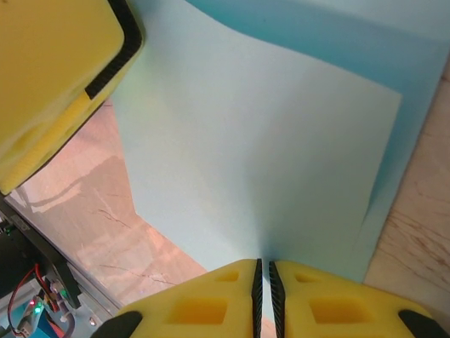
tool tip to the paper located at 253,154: 0.037 meters.
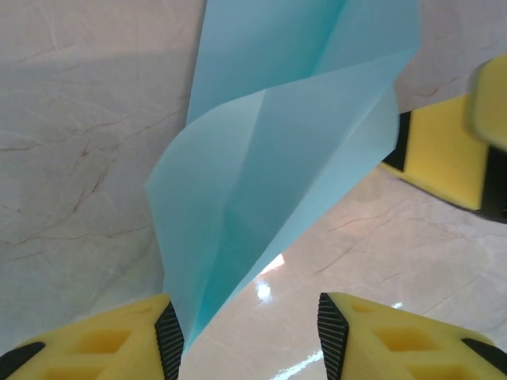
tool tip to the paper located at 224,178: 0.043 meters.
